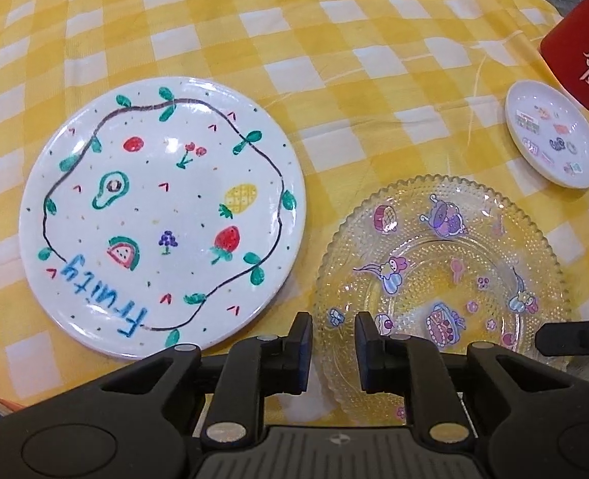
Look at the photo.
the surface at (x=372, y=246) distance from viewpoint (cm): 18.6
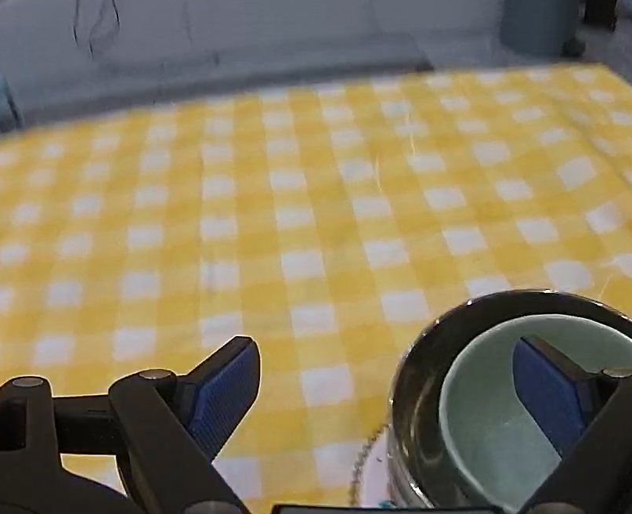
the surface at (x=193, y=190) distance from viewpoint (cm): 50.7
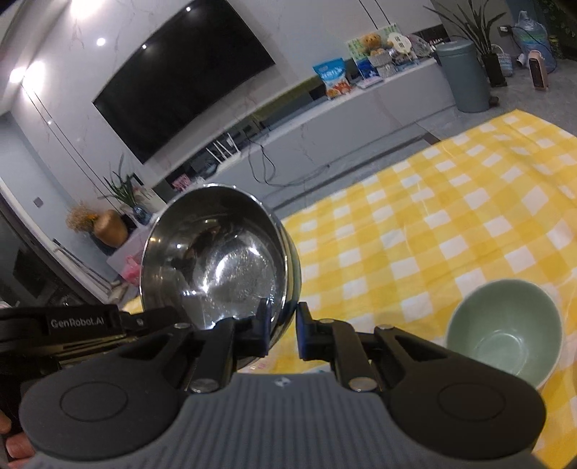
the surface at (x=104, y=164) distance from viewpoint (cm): 184.6
